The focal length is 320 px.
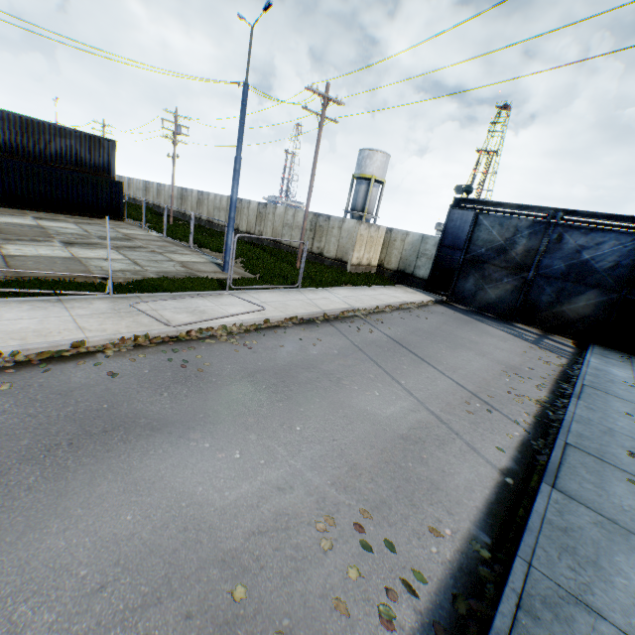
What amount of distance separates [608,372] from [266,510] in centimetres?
1366

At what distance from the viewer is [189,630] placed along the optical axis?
2.68 metres

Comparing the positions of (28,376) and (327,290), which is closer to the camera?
(28,376)

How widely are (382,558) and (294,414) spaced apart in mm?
2699

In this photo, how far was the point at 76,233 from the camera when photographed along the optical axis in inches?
672

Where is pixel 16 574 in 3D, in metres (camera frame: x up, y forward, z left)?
(-2.28, 2.81, 2.66)

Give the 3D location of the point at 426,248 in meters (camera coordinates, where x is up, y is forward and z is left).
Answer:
(4.63, 21.31, -7.29)

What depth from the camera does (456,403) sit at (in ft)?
24.5

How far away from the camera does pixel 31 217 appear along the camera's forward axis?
62.3 feet

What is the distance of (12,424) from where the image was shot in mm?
4371

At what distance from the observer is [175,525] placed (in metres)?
3.49

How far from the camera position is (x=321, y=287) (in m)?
16.2

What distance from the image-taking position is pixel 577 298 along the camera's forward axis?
16.3m

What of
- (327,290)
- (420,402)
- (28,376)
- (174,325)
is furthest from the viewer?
(327,290)

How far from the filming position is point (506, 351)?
12.3 meters

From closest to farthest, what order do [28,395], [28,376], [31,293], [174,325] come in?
[28,395]
[28,376]
[174,325]
[31,293]

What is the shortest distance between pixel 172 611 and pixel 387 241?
75.2 feet

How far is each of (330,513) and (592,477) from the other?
4764mm

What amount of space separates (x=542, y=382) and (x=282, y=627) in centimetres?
1018

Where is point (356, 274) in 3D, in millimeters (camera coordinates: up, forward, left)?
(2846, 20938, -2584)

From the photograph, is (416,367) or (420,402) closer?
(420,402)

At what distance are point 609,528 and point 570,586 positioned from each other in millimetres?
1581

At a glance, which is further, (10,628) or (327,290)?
(327,290)
